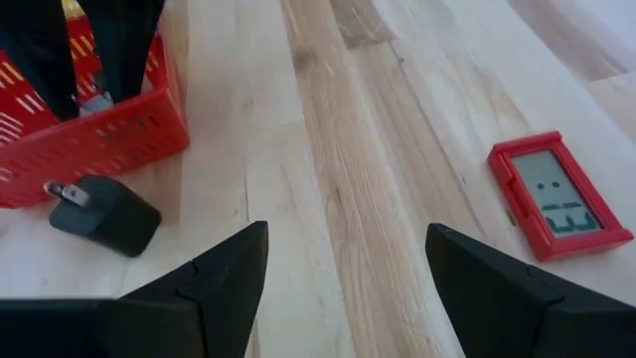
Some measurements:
Point (514,235) is how far from the camera, in millimeters? No need to be exact. Number only. Answer: 162
Give the range difference of point (341,161) relative to the red digital clock located at (558,194). Use millimeters. No need to be exact. Number only. Answer: 43
depth of point (137,180)
Use millimeters. No need to be exact. Number only. Answer: 216
Which is nearer to us in this shot, point (334,58) or point (10,152)? Answer: point (10,152)
